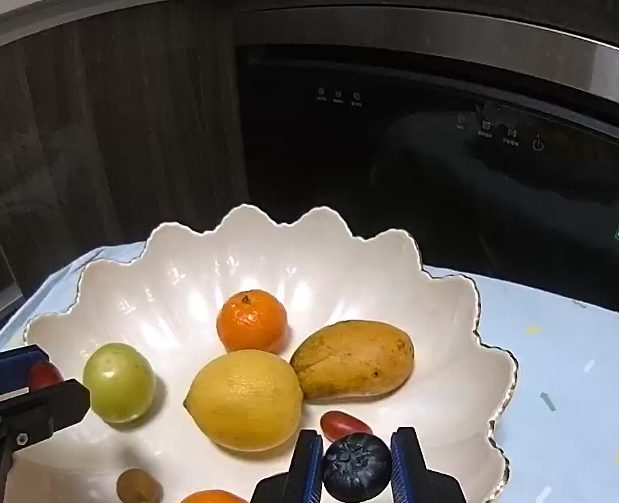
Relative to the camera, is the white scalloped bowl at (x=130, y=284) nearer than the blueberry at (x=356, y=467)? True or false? False.
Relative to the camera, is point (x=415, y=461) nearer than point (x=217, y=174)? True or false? True.
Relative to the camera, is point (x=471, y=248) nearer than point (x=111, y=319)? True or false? False.
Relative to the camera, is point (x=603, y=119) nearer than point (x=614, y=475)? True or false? False.
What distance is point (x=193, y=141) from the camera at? Approximately 64.5cm.
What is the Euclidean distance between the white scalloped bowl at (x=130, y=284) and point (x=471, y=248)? Approximately 35.7cm.
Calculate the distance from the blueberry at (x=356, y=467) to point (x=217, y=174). Approximately 65.4cm.
